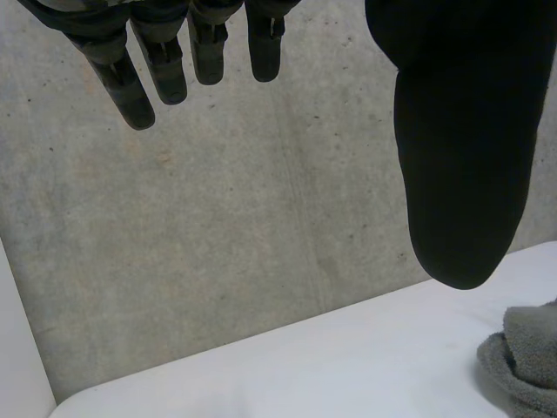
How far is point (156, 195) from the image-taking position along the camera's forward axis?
26.63 inches

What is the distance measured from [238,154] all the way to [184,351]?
0.424m

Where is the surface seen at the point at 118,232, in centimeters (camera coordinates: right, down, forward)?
(-31.5, 4.1, 66.7)

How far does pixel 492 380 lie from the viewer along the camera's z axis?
444mm

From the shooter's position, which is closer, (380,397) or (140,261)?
(380,397)

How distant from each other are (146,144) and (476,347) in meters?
0.672

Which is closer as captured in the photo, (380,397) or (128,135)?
(380,397)

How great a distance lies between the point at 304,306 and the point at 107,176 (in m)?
0.486

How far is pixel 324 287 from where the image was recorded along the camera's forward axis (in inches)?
30.09

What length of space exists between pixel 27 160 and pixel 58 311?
0.955 feet

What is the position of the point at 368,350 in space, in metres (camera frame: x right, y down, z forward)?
(0.154, 0.239, 0.586)

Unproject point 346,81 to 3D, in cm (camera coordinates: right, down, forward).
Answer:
(14.6, -28.3, 73.8)

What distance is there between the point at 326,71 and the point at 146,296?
0.599 metres

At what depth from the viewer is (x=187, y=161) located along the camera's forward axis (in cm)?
68.3

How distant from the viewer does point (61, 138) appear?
0.633 metres

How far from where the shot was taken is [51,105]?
24.62 inches

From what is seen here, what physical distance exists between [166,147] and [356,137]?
40.1 cm

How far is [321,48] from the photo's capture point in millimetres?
722

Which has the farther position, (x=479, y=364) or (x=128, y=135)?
(x=128, y=135)

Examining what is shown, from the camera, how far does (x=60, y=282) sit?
0.652 meters

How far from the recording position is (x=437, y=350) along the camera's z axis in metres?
0.536
